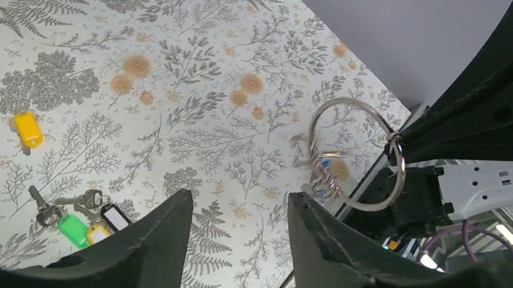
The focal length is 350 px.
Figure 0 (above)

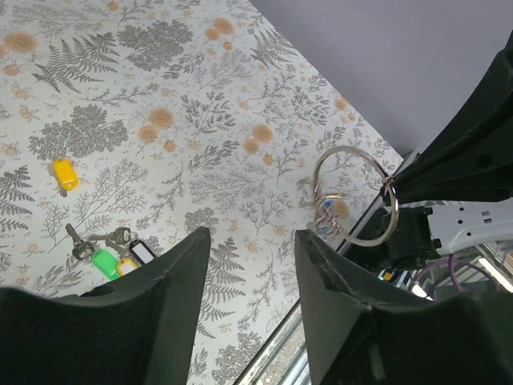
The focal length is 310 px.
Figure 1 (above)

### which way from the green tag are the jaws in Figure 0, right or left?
Right.

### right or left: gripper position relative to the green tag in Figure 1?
Right.

